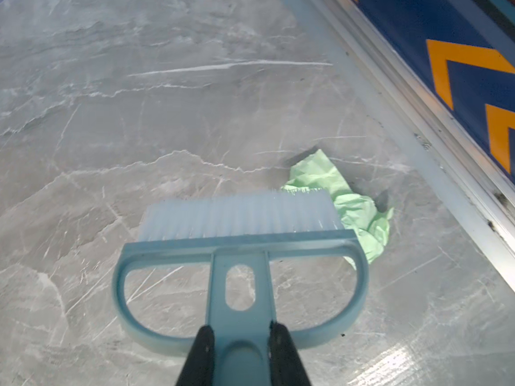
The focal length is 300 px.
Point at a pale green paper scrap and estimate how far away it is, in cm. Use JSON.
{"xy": [316, 173], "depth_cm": 28.0}
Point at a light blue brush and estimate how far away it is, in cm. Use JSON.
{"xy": [257, 229], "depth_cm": 11.9}
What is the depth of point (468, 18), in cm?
25.5
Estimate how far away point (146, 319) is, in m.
0.296
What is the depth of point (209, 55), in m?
0.338
